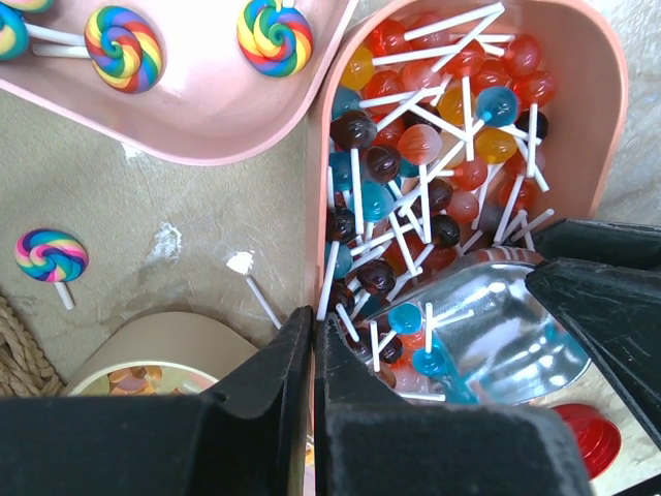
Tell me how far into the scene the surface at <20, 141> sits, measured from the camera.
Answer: Roughly 15.3 centimeters from the viewpoint.
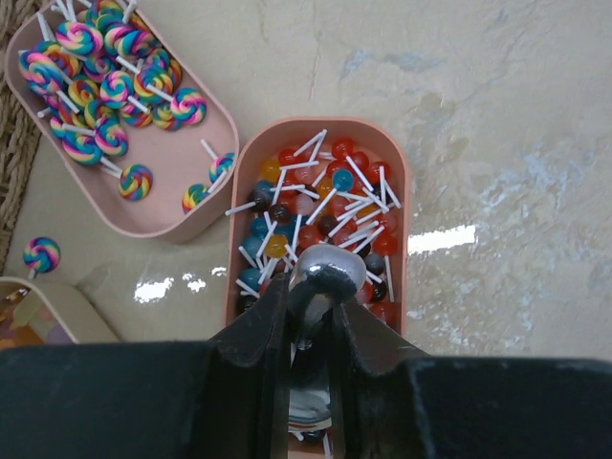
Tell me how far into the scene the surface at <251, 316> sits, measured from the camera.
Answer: Roughly 10.1 centimeters from the viewpoint.
